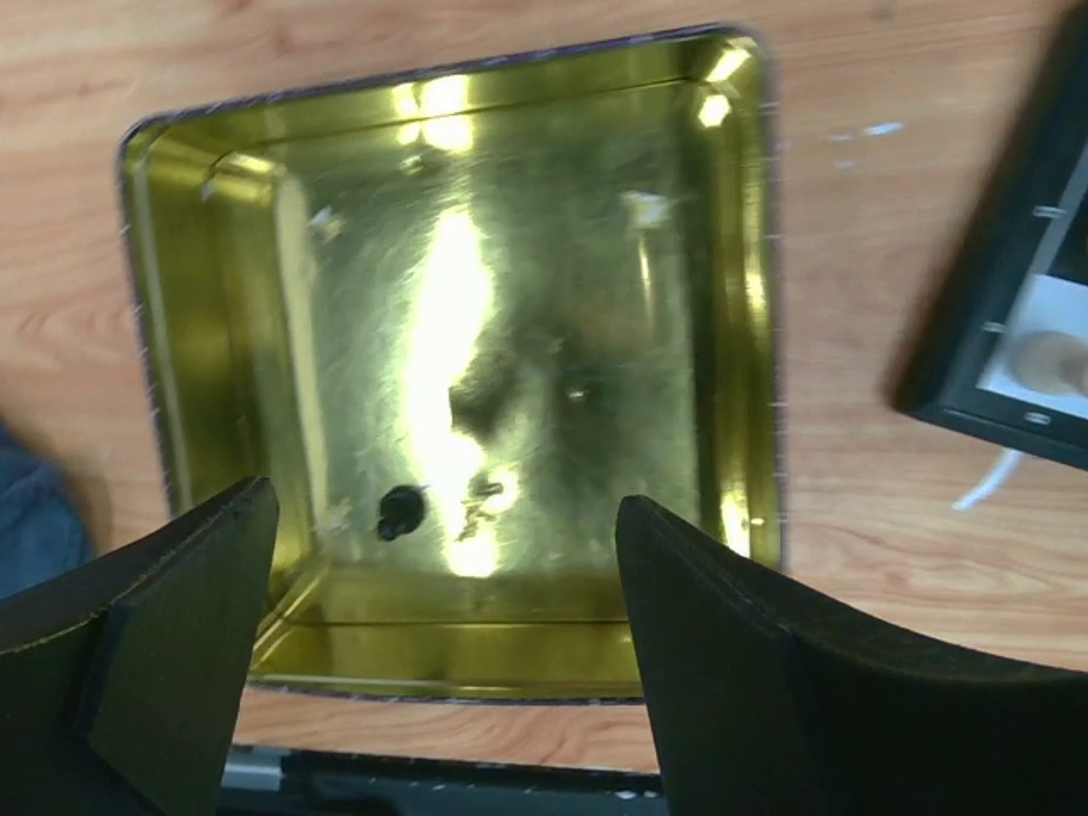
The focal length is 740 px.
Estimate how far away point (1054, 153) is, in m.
0.188
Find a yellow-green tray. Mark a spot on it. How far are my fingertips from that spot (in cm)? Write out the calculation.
Where the fingertips would meet: at (442, 506), depth ~ 14.9 cm
Yellow-green tray: at (223, 340), depth ~ 25.0 cm
Forward = object depth - fingertip depth = 25.0 - 14.9 = 10.1 cm
Right of the fingertips ~ -7.5 cm
Down from the fingertips ~ -4.4 cm
Total distance = sqrt(forward**2 + right**2 + down**2) = sqrt(10.1**2 + (-7.5)**2 + (-4.4)**2) = 13.3 cm
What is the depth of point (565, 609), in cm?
24.9
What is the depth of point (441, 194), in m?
0.233
